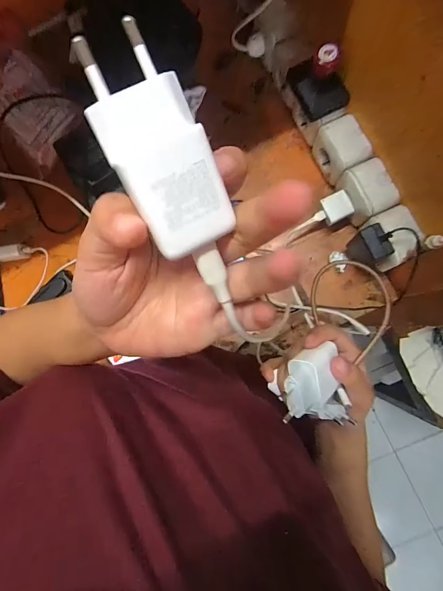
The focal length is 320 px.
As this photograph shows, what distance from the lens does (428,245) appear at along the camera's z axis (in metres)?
0.45

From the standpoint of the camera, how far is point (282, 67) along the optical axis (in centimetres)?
55.7

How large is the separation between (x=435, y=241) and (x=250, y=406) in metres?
0.35

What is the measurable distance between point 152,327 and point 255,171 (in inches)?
19.26

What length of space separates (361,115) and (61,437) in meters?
0.58

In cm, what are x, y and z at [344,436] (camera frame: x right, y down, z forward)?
(12.3, 14.1, 33.0)

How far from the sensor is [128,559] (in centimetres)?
16.8

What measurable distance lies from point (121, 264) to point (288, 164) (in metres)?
0.51

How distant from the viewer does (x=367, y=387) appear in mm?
283

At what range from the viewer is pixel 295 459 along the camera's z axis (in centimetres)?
23.0

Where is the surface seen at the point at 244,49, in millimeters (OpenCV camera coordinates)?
(39, -432, 560)

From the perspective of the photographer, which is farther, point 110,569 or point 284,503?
point 284,503

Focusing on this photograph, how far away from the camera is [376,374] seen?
1273 mm

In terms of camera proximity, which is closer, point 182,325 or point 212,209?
point 212,209

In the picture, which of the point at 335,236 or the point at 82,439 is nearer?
the point at 82,439

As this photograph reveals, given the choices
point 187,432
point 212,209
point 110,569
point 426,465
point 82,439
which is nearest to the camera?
point 212,209

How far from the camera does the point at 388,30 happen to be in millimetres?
411

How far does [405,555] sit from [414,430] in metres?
0.53

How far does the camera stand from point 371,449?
1376 millimetres

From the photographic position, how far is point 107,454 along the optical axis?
0.20m

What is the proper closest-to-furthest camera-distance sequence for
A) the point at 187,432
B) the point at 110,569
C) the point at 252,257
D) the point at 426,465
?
1. the point at 252,257
2. the point at 110,569
3. the point at 187,432
4. the point at 426,465

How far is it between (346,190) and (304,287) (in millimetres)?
170

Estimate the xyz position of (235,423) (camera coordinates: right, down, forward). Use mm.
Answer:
(10, 95, 240)
